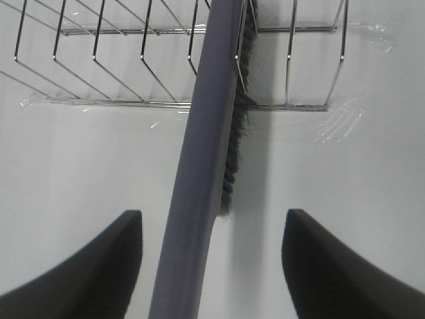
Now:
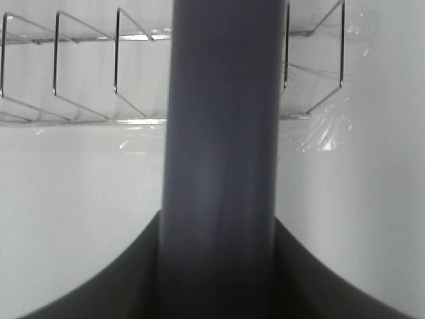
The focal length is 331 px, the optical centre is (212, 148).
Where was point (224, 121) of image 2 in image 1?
moved
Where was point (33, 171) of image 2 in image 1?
[76, 142]
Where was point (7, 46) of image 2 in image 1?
[70, 35]
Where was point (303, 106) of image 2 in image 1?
[324, 98]
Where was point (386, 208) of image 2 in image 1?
[405, 205]
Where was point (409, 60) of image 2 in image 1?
out of view
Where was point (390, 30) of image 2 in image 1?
[417, 29]
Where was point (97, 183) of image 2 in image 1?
[128, 157]
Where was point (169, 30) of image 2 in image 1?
[203, 25]
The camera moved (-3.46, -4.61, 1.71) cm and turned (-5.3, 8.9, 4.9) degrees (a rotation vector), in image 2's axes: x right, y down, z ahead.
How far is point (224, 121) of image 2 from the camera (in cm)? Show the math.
Same point in image 1: it moved, so can't triangulate
Depth ≈ 7.9 cm
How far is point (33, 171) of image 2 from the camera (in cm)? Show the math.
Same point in image 1: (76, 142)
Lens distortion: small
Without the rotation = (76, 142) rotated by (5.3, -8.9, -4.9) degrees = (9, 124)
Parallax in y = 124 − 171 = -47 px
Pixels from centre = 124 − 148 = -24 px
Depth = (focal length × move down − pixels from centre × move ahead) / parallax = (331 × (-4.61) − (-24) × 1.71) / (-47) = (-1525.91 − (-41.04)) / (-47) = -1484.87 / (-47) = 31.6 cm
